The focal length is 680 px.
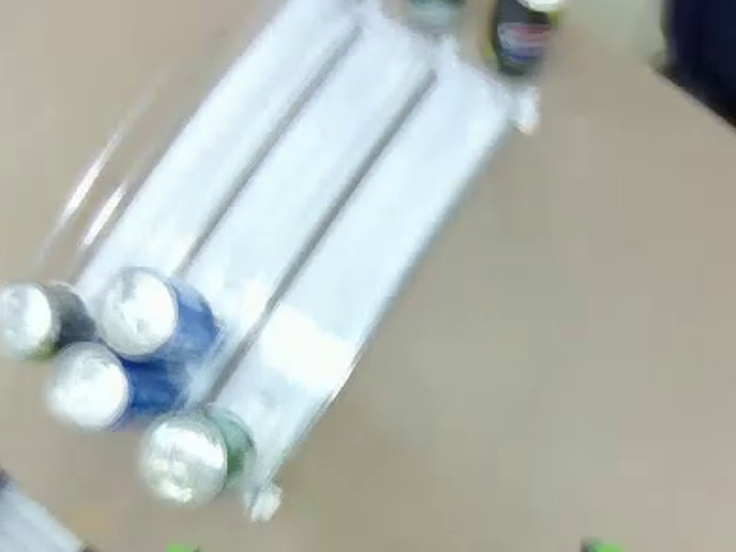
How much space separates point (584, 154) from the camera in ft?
1.761

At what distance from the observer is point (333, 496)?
50.0 cm

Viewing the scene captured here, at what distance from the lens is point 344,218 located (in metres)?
0.530

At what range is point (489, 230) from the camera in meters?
0.530

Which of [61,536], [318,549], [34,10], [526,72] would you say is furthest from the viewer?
[61,536]

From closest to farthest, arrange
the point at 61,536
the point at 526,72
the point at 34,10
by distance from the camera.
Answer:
the point at 526,72, the point at 34,10, the point at 61,536

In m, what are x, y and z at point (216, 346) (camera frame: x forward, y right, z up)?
(0.501, -0.113, -0.051)

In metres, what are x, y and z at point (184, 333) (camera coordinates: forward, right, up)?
(0.408, -0.112, -0.034)

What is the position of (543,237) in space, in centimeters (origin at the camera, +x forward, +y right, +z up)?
(52.7, 13.7, 3.2)

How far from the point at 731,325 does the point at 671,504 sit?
0.510 ft

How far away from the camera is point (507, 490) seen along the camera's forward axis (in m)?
0.495

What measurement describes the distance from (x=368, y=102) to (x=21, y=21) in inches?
14.19

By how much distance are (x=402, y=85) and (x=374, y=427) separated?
274mm

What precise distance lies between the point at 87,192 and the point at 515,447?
40.9cm

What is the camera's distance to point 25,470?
51.4 centimetres

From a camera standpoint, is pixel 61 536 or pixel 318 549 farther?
pixel 61 536

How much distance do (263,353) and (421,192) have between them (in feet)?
0.570

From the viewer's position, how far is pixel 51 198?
1.811 ft

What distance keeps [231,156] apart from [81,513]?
0.315 m

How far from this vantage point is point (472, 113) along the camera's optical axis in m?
0.540

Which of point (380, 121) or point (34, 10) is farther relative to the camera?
point (34, 10)

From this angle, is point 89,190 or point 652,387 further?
point 89,190

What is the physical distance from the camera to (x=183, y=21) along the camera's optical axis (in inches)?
22.50
